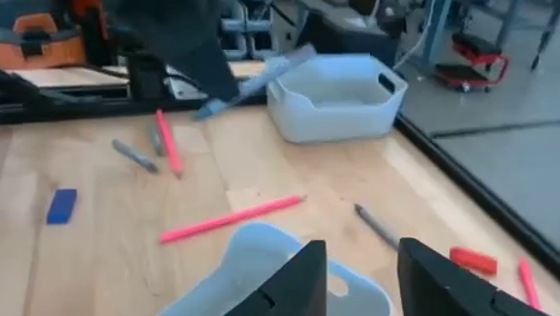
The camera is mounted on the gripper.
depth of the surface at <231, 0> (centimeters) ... 228.3
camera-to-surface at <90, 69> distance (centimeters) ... 72.8
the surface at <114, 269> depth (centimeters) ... 38.1
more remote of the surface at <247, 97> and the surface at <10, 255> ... surface at <247, 97>
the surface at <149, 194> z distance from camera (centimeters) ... 47.3
